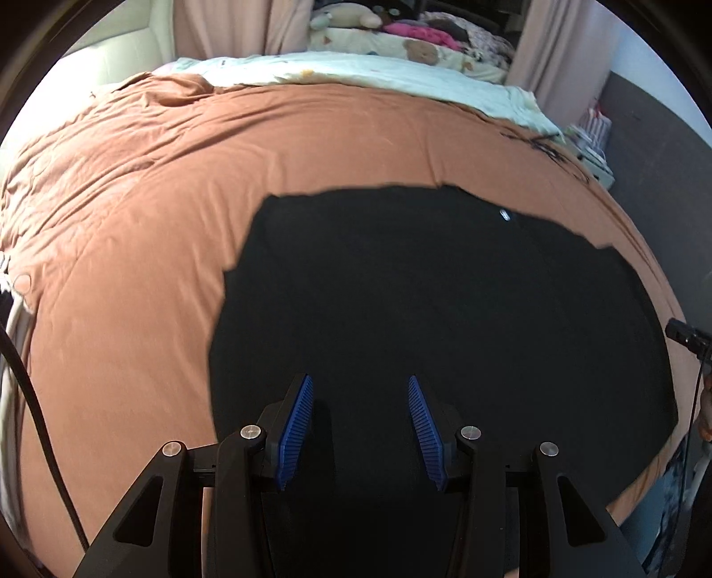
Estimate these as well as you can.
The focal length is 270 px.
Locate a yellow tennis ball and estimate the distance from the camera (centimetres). not in view
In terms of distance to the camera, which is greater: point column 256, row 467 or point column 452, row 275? point column 452, row 275
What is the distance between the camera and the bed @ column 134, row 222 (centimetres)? approximately 24.3 centimeters
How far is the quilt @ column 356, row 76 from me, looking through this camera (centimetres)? approximately 58.7 centimeters
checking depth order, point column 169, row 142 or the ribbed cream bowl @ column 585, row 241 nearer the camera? not found
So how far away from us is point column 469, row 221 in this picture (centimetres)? approximately 28.0 centimeters
